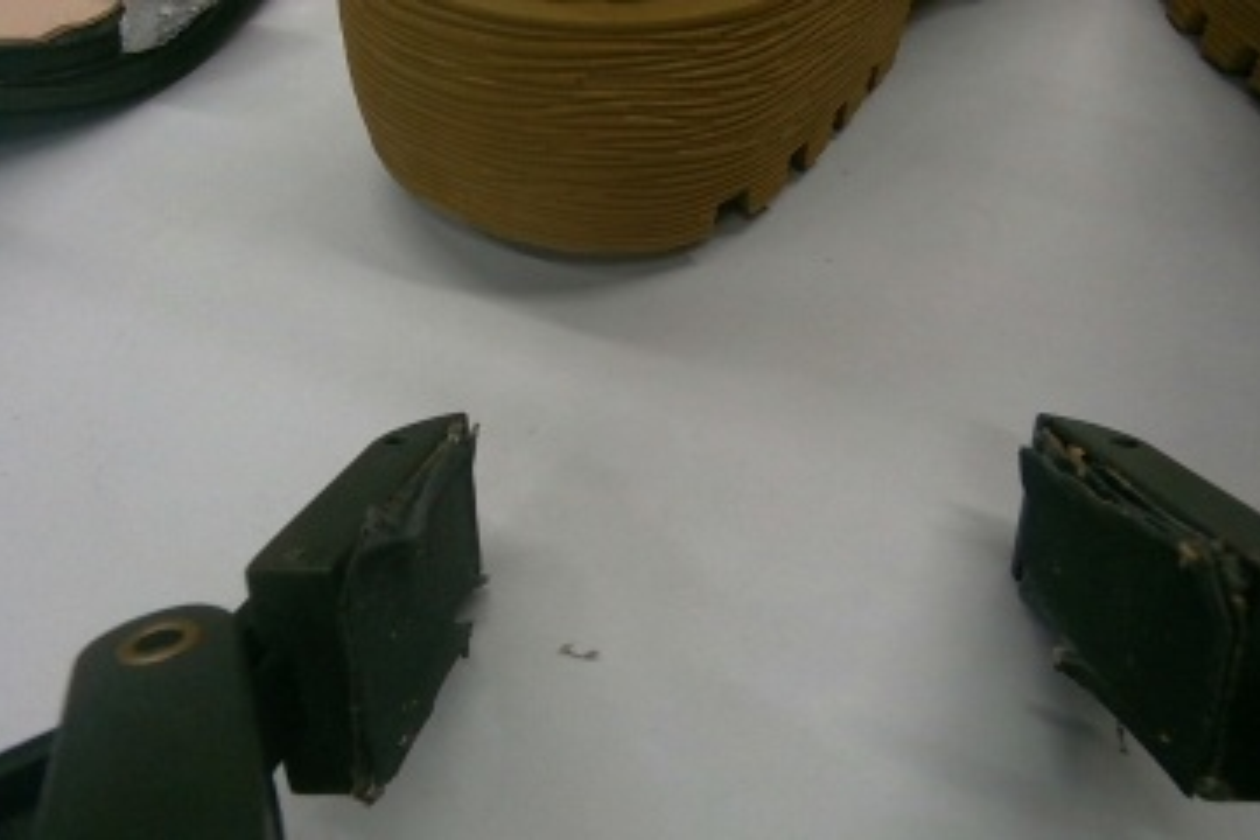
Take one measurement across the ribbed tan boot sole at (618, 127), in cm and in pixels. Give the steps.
True span ≈ 8.8 cm
Endpoints: (369, 127), (838, 127)
Span in the image = 838 − 369 = 469 px
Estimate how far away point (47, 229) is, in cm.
14.6
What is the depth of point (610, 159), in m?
0.12
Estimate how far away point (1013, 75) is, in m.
0.17
